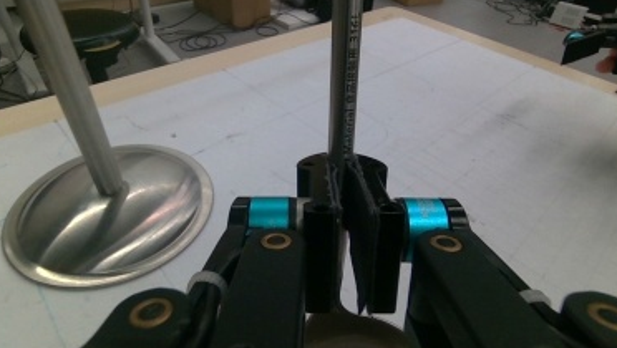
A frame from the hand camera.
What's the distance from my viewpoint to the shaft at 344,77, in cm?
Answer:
9.5 cm
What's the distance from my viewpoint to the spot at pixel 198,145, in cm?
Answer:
34.5 cm
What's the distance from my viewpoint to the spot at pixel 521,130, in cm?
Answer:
41.6 cm
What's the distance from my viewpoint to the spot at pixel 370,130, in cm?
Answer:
39.0 cm
